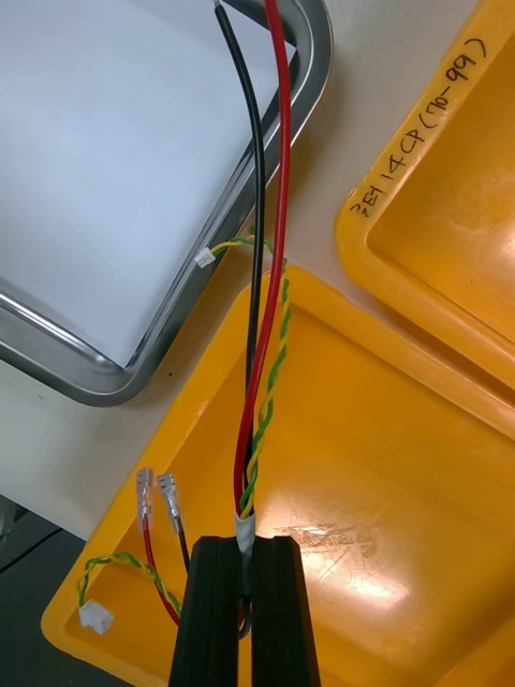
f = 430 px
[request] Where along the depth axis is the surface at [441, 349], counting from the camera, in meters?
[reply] 0.210 m
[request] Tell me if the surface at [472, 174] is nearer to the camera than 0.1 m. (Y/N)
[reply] N
